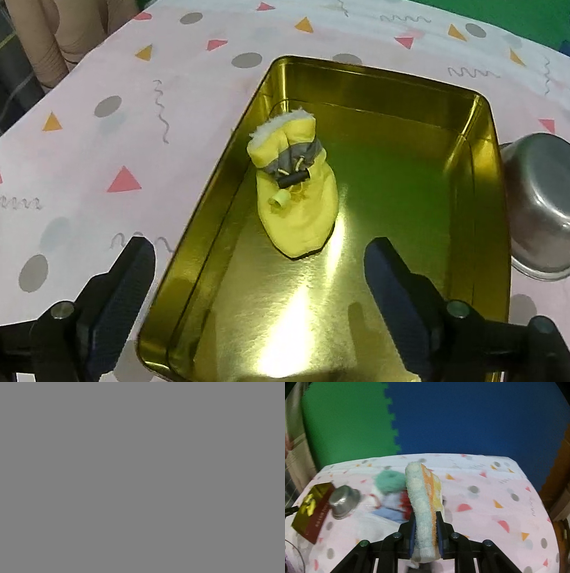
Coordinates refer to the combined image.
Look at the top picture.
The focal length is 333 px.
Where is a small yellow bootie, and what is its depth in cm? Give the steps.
Location: (297, 194)
Edge pixels: (269, 118), (315, 251)
Apparent size = √((315 − 269)² + (251 − 118)²) = 141 px
Actual size ≈ 9.2 cm
Depth = focal length × actual size / apparent size = 333 × 9.2 / 141 = 21.7 cm
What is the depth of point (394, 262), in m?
0.096
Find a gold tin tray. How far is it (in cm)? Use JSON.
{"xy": [483, 176], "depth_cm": 19.6}
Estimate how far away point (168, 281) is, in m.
0.158
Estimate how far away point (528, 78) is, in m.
0.292
